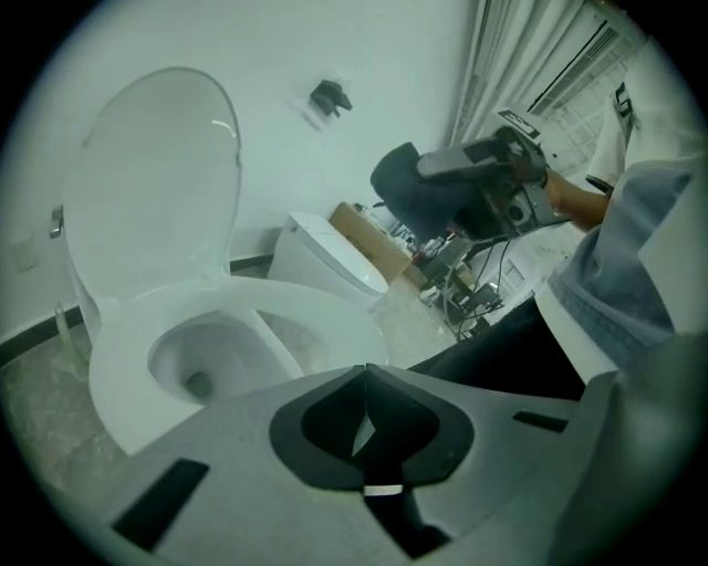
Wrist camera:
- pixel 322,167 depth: 0.891 meters
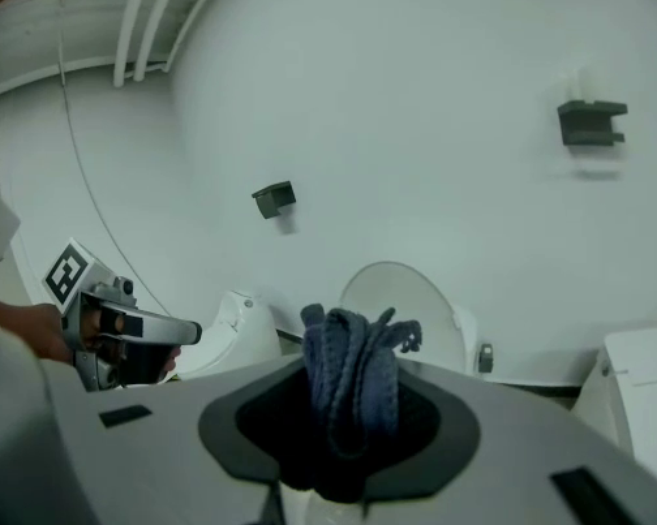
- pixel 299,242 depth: 0.964 meters
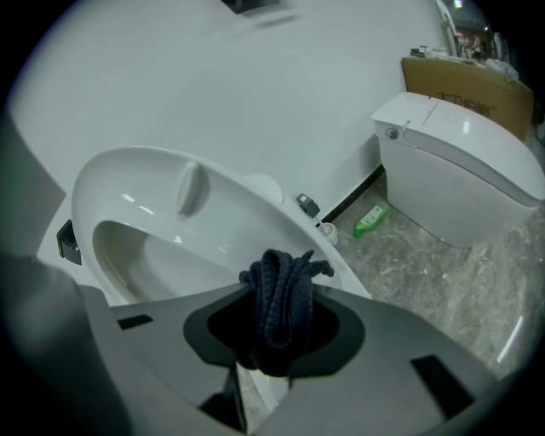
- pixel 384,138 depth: 0.336 meters
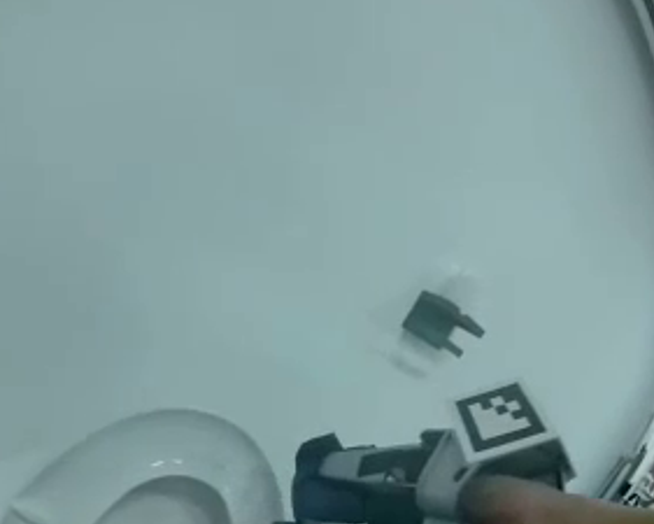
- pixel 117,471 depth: 0.243 meters
